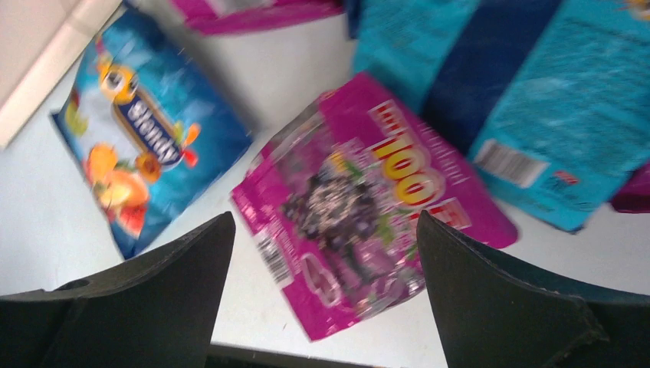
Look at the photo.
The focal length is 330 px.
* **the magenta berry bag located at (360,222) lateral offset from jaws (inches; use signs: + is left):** -0.9
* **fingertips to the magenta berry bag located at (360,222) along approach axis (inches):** 1.1
